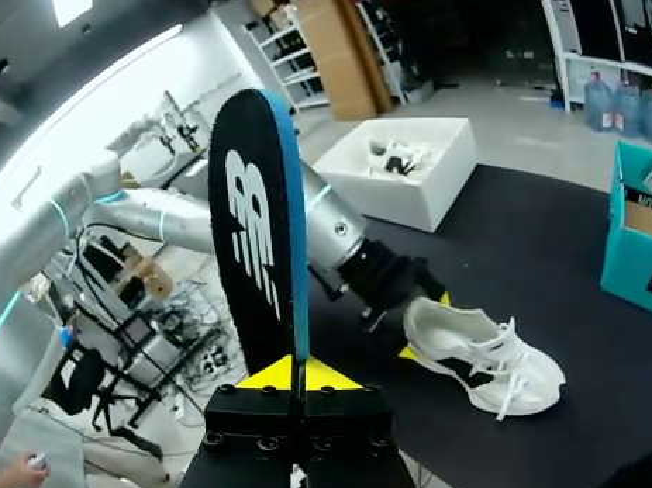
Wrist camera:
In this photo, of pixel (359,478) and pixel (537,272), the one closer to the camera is pixel (359,478).
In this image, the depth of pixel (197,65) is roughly 378 cm.
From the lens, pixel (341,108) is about 361 cm away.
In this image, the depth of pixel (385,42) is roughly 290 cm.
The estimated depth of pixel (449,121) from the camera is 72 cm.
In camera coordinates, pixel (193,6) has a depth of 332 cm.
